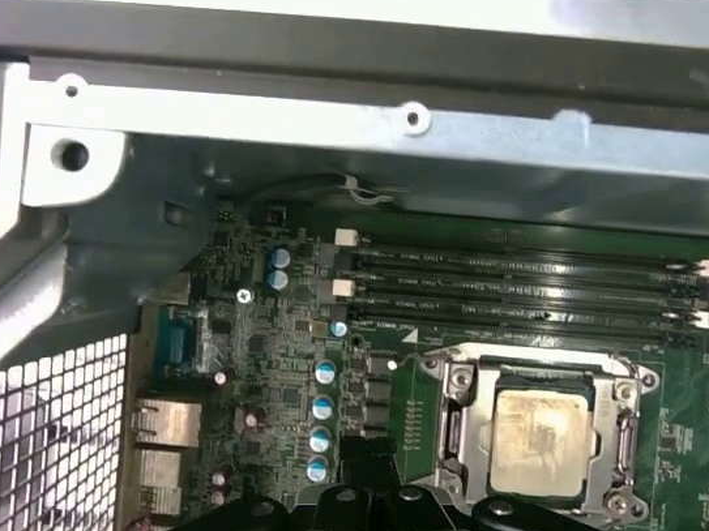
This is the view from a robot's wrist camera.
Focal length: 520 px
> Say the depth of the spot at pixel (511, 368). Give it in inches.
I'd estimate 8.8 in.
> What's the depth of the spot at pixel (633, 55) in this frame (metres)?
Estimated at 0.074 m.
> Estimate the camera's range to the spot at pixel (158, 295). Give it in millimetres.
195 mm from the camera.
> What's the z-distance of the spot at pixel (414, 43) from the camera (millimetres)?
Maybe 73 mm.
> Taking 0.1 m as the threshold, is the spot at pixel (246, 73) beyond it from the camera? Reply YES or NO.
NO
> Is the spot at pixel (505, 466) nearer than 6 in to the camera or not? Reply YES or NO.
NO
